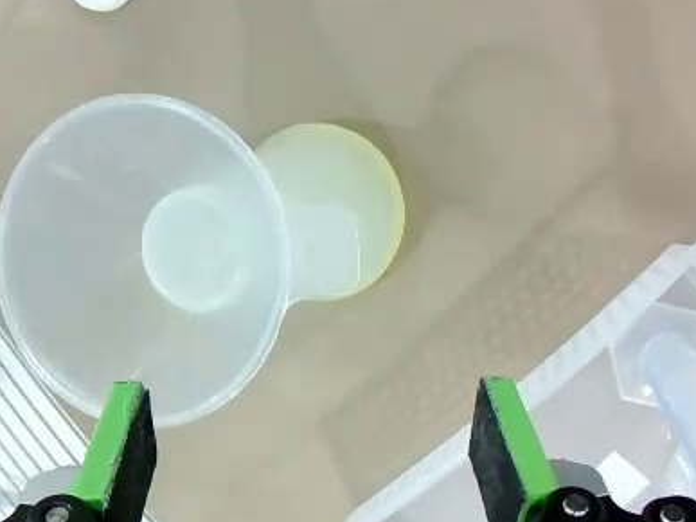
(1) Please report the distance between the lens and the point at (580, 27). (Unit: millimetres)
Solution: 339 mm
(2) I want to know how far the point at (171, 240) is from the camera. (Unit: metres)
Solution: 0.237 m
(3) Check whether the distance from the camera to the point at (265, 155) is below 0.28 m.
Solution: no
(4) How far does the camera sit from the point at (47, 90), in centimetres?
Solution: 43.1 cm
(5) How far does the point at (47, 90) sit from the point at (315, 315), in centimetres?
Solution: 25.5 cm
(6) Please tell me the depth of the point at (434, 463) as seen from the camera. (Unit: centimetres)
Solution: 35.4 cm
